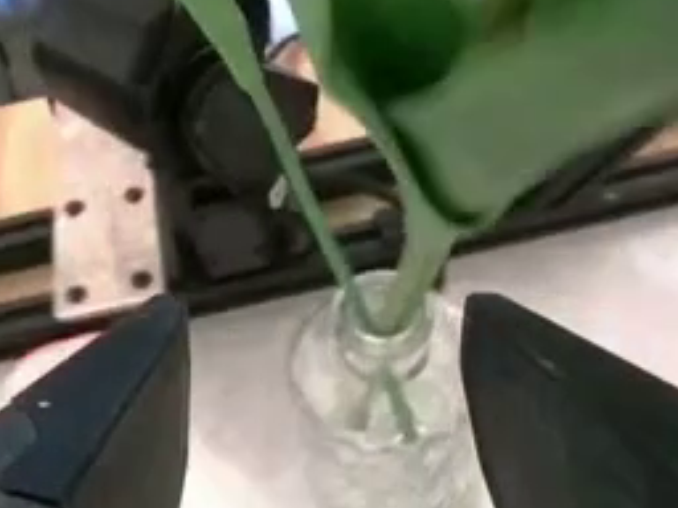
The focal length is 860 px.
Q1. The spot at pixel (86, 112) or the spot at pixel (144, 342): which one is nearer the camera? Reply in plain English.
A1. Looking at the spot at pixel (86, 112) and the spot at pixel (144, 342), what sits nearer the lens is the spot at pixel (144, 342).

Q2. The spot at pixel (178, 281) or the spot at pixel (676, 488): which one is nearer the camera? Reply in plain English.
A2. Looking at the spot at pixel (178, 281) and the spot at pixel (676, 488), what sits nearer the lens is the spot at pixel (676, 488).

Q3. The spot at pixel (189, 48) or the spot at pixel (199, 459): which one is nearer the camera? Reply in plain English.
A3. Looking at the spot at pixel (189, 48) and the spot at pixel (199, 459), what sits nearer the lens is the spot at pixel (189, 48).

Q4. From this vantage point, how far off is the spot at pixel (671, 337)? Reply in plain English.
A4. From where the picture was taken, the spot at pixel (671, 337) is about 36.3 cm away.

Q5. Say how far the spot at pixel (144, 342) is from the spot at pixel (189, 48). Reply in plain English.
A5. The spot at pixel (189, 48) lies at a distance from the spot at pixel (144, 342) of about 21.2 cm.

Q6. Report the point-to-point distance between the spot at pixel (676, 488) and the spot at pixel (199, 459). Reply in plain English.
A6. The spot at pixel (199, 459) lies at a distance from the spot at pixel (676, 488) of about 29.3 cm.

